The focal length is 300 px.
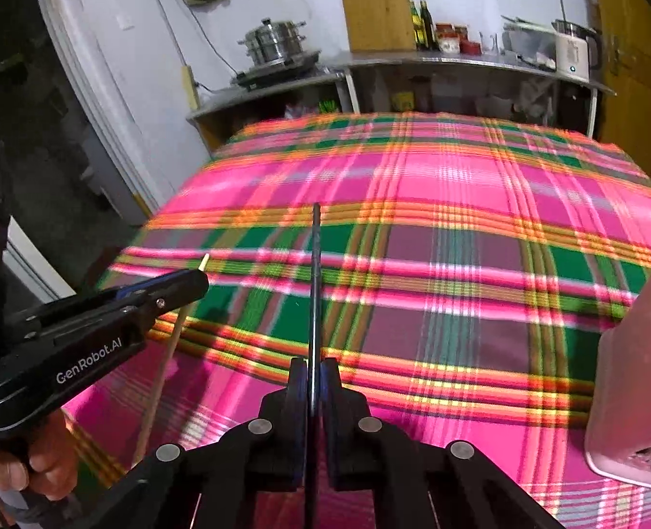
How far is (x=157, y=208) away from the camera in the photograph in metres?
1.17

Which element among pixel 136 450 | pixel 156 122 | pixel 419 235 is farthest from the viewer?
pixel 156 122

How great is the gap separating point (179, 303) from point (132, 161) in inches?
46.49

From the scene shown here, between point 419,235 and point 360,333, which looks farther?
point 419,235

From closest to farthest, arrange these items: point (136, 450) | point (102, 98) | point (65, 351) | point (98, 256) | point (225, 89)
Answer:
1. point (65, 351)
2. point (136, 450)
3. point (102, 98)
4. point (225, 89)
5. point (98, 256)

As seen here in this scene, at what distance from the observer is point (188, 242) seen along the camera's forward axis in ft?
0.99

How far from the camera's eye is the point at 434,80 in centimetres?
110.8

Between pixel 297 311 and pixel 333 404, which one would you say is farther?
pixel 297 311

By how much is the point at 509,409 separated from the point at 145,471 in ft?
0.54

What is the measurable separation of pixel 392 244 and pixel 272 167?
227mm

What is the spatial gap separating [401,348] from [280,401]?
0.320ft

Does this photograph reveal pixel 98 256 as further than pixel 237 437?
Yes

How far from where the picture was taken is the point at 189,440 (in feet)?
0.49

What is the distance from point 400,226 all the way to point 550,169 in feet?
0.76

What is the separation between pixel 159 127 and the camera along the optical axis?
102.2 cm

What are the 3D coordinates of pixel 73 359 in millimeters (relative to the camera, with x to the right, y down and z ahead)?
(-83, 29, 68)

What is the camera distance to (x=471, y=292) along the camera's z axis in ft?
0.59

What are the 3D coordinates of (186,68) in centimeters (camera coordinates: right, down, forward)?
(-59.8, -90.0, 100.8)

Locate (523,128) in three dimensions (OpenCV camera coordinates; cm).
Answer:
(30.9, -22.0, 35.1)

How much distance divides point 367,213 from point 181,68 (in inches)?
51.82

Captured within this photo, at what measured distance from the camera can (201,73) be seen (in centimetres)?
115.0

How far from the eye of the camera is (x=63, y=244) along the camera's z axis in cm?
193.2

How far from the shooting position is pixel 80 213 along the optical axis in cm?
206.0
